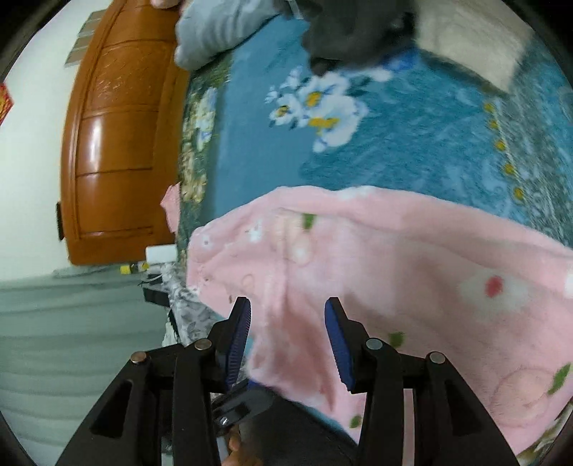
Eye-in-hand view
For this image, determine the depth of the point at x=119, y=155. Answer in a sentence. In this image, the depth of the point at x=119, y=155 is roughly 67.3 cm.
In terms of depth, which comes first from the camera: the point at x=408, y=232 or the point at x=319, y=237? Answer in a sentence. Of the point at x=408, y=232 and the point at x=319, y=237, nearest the camera position is the point at x=408, y=232.
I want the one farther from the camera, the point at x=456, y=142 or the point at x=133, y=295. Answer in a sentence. Measured from the camera, the farther of the point at x=456, y=142 and the point at x=133, y=295 is the point at x=133, y=295.
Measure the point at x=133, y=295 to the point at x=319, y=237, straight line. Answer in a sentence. The point at x=133, y=295 and the point at x=319, y=237 sit about 122.5 cm from each other.
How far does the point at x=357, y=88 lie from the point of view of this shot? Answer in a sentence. The point at x=357, y=88 appears at a camera distance of 16.3 cm.
